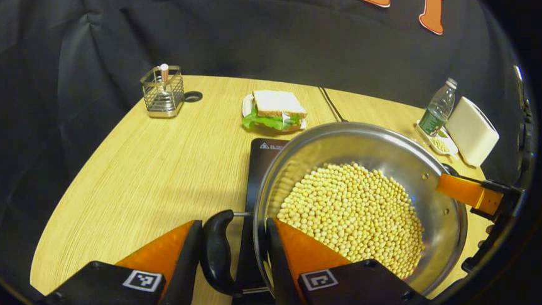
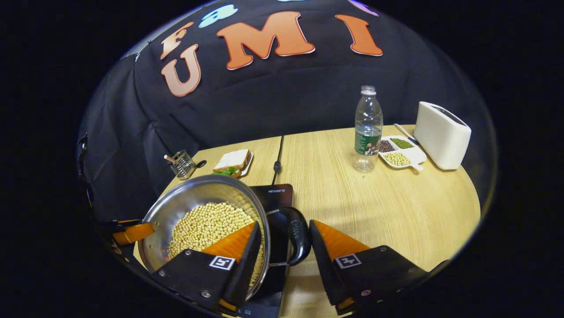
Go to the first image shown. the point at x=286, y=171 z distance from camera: 21.4 cm
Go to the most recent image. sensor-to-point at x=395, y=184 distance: 24.2 cm
